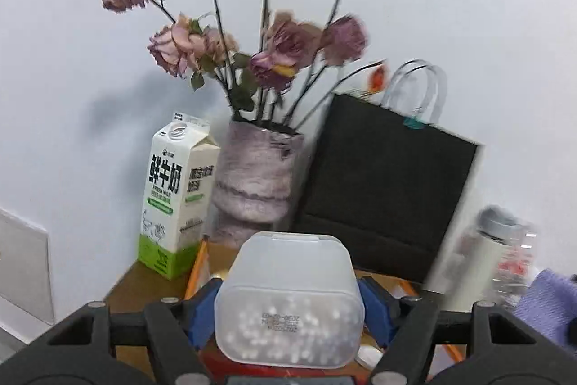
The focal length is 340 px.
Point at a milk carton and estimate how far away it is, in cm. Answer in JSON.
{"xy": [175, 201], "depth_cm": 43.3}
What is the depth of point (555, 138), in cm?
58.4
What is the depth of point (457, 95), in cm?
57.3
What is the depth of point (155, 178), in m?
0.44
